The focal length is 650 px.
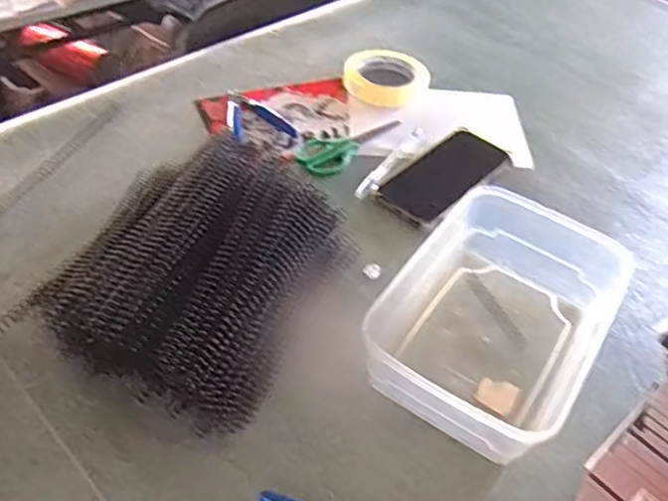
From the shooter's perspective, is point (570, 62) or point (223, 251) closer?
point (223, 251)

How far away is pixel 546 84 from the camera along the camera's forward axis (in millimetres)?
917

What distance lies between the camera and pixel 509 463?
1.609 ft

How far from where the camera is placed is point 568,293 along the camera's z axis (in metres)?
0.617

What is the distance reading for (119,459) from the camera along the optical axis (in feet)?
1.547

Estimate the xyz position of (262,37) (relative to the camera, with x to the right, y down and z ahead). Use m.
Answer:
(-0.101, -0.302, 0.919)

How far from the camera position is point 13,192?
66.4 cm

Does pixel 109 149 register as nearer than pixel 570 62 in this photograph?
Yes

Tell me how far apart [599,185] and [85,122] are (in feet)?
1.952

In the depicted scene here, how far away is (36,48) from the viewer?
134.6 cm

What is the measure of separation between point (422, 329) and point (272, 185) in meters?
0.184

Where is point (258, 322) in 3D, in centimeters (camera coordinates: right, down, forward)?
(-6.0, 5.8, 51.8)

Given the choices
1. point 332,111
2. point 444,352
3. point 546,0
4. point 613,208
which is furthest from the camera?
point 546,0

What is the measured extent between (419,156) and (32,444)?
487 millimetres

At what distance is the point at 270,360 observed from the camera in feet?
1.723

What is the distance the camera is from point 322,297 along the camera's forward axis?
0.576 meters

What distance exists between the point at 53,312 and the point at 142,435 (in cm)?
11.5

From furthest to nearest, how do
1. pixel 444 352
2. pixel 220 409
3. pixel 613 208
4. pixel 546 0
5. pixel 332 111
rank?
pixel 546 0, pixel 332 111, pixel 613 208, pixel 444 352, pixel 220 409

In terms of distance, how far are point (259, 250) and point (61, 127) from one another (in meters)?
0.359

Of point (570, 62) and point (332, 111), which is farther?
point (570, 62)

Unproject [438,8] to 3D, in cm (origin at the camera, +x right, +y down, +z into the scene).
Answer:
(16.9, -39.0, 104.5)

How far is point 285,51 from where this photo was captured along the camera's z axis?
896 mm

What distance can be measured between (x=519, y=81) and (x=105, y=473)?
0.732 metres
